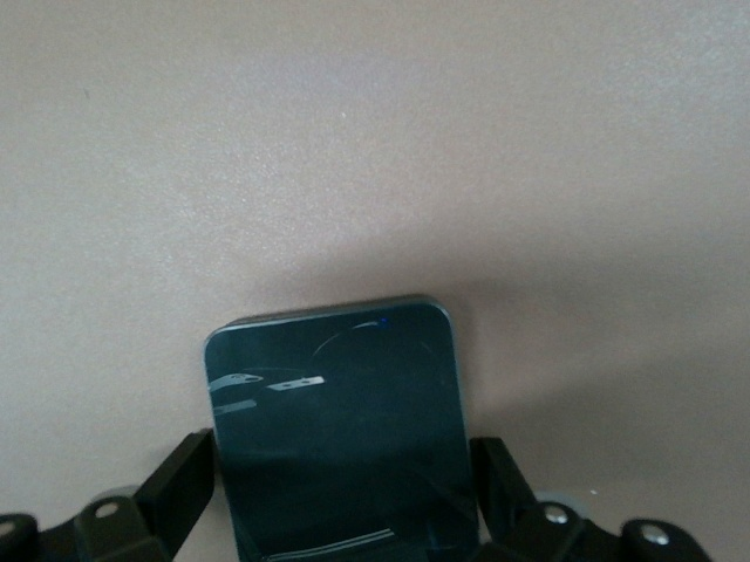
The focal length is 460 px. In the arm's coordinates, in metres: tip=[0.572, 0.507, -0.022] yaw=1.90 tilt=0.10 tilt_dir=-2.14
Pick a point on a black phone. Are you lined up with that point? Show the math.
Black phone: at (334, 410)
Spot straight below the gripper: (348, 447)
Gap right in the picture ≈ 0.000 m
Gap up in the picture ≈ 0.025 m
Picture right, in the arm's axes = (cos(yaw), sin(yaw)) = (cos(1.90), sin(1.90)) = (-0.323, 0.946)
Picture up, in the arm's axes = (-sin(yaw), cos(yaw)) = (-0.946, -0.323)
Move = gap right × picture right + gap up × picture up = 0.000 × (-0.323, 0.946) + 0.025 × (-0.946, -0.323) = (-0.024, -0.008) m
Goal = tip + move = (0.572, 0.507) + (-0.024, -0.008) = (0.548, 0.499) m
Distance to move = √((-0.024)² + (-0.008)²) = 0.025 m
Lined up (within 0.02 m)? 0.025 ≥ 0.02, so no
